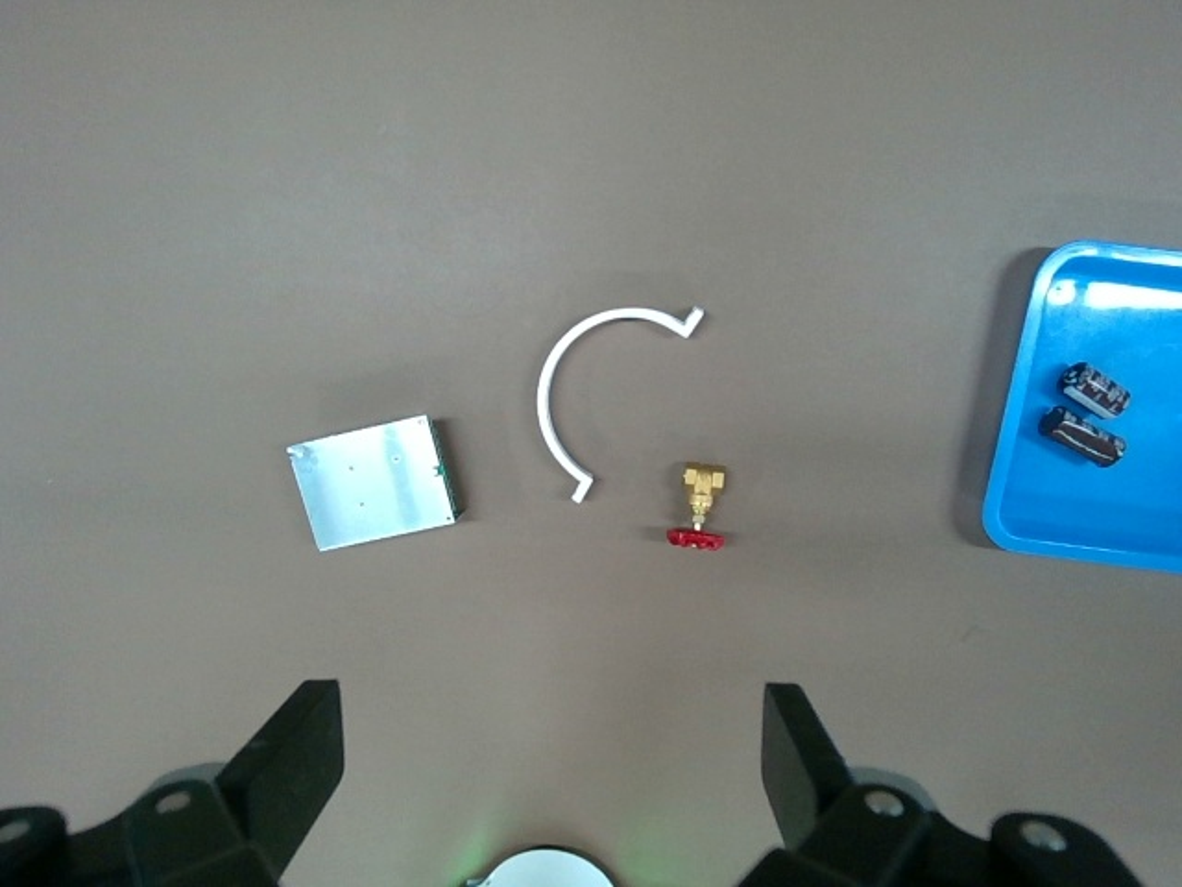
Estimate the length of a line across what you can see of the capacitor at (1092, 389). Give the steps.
Actual size ≈ 5.7 cm
Edge pixels: (1064, 372), (1123, 409)
Size in pixels = sqrt((1123 - 1064)^2 + (409 - 372)^2) = 70 px
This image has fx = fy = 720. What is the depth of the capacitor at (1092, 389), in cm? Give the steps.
Depth = focal length * actual size / size in pixels = 720 * 5.7 / 70 = 58.6 cm
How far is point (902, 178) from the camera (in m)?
0.597
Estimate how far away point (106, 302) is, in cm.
64.7
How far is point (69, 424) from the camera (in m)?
0.668
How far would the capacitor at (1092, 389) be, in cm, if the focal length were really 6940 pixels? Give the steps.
Depth = focal length * actual size / size in pixels = 6940 * 5.7 / 70 = 565.1 cm
